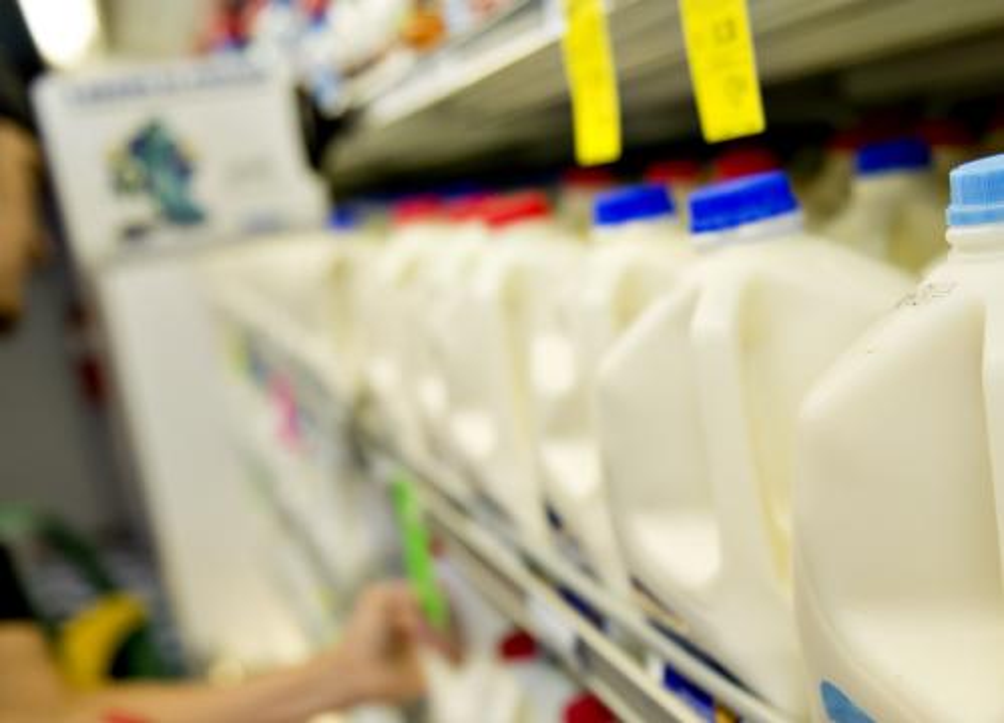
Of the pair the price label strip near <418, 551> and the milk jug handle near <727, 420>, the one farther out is the price label strip.
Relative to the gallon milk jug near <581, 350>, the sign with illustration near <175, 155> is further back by 124.3 cm.
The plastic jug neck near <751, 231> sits 73.7 cm from the camera.
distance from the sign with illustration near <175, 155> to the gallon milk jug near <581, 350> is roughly 133.2 cm
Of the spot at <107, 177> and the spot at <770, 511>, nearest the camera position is the spot at <770, 511>.
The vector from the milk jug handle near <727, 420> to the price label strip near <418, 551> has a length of 52.1 cm.
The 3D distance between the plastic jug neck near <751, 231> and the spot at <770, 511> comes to 11.4 cm.
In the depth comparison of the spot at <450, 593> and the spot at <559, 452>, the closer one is the spot at <559, 452>.
